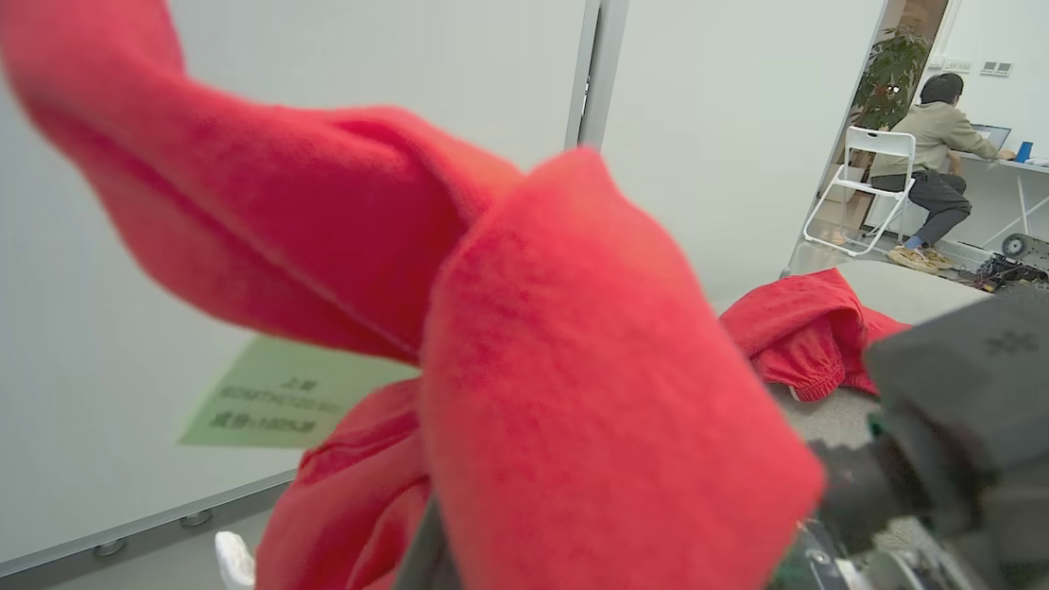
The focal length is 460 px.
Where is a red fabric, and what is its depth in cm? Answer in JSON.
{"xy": [801, 327], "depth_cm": 45.6}
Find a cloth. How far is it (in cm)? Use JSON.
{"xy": [936, 192], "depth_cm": 261.0}
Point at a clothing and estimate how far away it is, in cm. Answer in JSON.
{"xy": [936, 121], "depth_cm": 260.8}
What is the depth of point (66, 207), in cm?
39.3
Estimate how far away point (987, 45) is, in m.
2.801
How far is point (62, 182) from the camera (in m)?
0.384
